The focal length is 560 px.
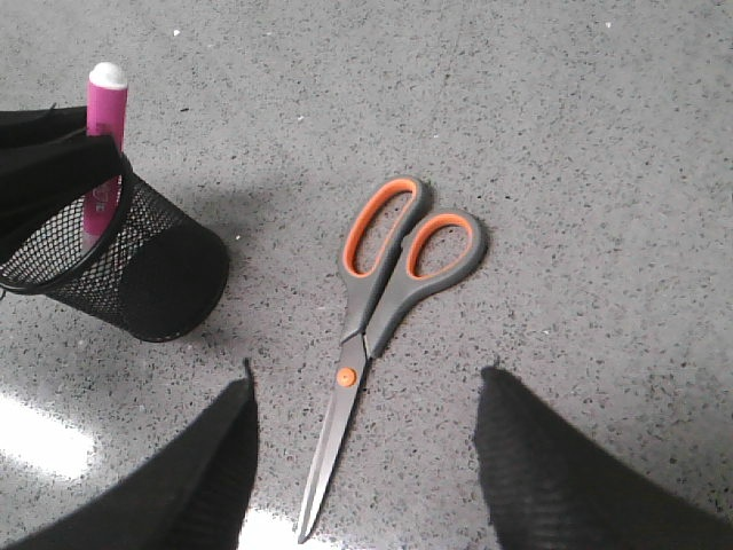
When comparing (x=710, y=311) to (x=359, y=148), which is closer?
(x=710, y=311)

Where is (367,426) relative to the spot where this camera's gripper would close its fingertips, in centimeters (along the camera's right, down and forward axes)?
(-0.3, 5.1, 16.7)

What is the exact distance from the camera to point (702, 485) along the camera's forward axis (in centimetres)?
22.9

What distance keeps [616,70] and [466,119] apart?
88mm

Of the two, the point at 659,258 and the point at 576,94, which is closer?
the point at 659,258

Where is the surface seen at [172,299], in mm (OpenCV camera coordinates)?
(-114, 21, 323)

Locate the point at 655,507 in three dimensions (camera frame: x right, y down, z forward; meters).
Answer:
(0.034, 0.029, 0.067)

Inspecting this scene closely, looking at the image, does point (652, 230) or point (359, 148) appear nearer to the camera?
point (652, 230)

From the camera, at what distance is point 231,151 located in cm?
39.8

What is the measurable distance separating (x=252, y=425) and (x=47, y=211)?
0.182 metres

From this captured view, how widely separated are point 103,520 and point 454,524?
216 mm

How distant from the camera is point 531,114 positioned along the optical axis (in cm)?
33.1

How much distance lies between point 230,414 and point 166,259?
0.234m

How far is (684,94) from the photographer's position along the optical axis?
0.998ft

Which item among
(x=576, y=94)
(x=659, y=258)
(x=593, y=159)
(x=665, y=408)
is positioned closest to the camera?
(x=665, y=408)

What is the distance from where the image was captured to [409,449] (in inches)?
10.74

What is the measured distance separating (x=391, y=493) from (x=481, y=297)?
10.6cm

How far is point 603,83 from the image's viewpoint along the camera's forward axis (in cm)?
32.4

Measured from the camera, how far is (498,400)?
0.323ft

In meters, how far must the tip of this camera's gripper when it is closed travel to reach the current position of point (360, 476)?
0.174

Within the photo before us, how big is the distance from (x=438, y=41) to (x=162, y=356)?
0.271 m

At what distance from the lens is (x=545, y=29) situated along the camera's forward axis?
354 mm

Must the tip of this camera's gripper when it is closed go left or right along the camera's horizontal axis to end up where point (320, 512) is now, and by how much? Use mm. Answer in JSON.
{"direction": "left", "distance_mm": 25}

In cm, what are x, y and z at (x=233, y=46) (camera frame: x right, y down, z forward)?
(-10.9, -17.2, 44.8)

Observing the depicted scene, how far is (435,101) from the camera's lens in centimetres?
35.8

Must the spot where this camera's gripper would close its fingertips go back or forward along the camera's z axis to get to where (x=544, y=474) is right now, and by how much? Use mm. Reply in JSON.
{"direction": "back", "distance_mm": 39}

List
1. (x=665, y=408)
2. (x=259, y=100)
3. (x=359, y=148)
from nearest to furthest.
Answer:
(x=665, y=408) < (x=359, y=148) < (x=259, y=100)
